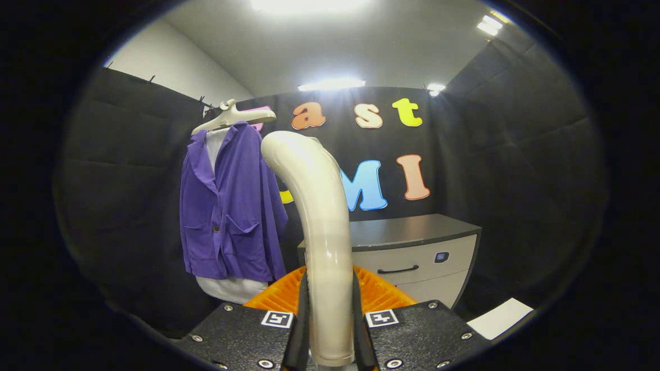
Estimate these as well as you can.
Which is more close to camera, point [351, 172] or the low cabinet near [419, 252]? The closer one is the low cabinet near [419, 252].
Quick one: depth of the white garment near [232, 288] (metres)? Somewhere near 0.441 metres.
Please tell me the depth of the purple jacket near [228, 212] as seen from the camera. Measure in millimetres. I'd say 480 millimetres.
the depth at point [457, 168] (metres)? Approximately 0.869 metres.
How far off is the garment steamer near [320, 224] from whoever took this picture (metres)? Approximately 0.118 metres.
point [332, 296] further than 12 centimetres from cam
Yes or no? No
